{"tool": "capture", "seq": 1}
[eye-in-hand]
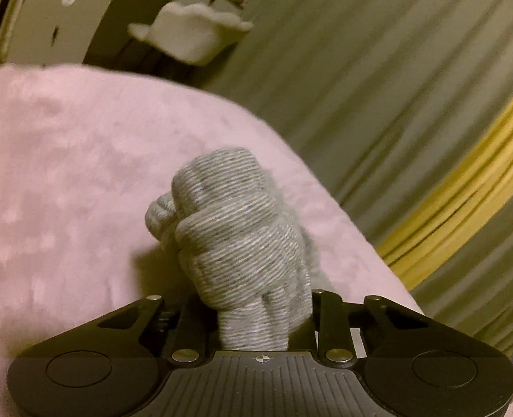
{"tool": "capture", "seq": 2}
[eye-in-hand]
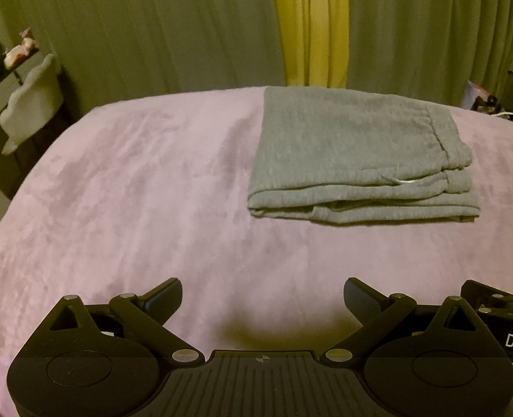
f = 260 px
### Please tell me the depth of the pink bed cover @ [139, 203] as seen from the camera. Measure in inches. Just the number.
16

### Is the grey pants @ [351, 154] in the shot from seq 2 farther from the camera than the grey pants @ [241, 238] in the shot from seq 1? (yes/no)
yes

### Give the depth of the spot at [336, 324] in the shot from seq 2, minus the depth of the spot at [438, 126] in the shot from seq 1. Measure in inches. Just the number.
-26

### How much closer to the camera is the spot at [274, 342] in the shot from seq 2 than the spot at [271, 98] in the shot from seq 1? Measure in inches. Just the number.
40

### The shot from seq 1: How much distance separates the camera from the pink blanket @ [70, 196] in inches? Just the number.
6

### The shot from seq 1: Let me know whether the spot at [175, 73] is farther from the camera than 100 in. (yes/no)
no

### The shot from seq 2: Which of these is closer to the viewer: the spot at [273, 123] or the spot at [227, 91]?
spot at [273, 123]

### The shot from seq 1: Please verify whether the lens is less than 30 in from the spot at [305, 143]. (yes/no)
no

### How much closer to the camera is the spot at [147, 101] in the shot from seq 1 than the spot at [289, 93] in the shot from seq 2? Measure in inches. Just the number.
5

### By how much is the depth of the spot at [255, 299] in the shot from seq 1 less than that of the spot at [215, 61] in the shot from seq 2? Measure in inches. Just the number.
43

